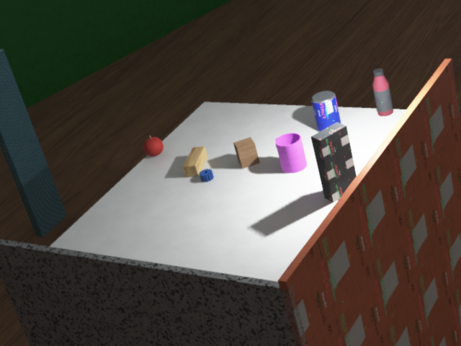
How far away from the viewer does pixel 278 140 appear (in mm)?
2765

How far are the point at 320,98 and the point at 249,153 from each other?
274 millimetres

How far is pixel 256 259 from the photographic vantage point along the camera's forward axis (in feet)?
7.951

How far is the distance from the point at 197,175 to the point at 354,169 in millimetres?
524

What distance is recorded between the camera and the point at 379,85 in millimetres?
2871

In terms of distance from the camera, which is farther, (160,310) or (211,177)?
(211,177)

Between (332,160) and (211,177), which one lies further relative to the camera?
(211,177)

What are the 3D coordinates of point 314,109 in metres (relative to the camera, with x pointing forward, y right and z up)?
(2.895, 0.254, 0.190)

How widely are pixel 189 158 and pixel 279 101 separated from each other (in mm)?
2312

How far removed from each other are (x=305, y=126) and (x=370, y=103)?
77.48 inches

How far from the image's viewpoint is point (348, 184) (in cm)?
257.9

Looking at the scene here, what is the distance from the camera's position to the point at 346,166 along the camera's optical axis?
2555mm

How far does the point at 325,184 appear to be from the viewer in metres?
2.559

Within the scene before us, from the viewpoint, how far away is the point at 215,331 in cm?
224.4

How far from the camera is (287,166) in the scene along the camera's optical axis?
2.749 m

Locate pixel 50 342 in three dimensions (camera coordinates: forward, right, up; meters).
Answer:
(2.641, -0.495, -0.466)

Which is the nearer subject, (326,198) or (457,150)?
(326,198)

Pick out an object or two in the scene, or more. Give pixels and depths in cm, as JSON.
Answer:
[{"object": "block", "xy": [195, 161], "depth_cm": 287.5}, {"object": "gear", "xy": [206, 175], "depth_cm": 282.0}]
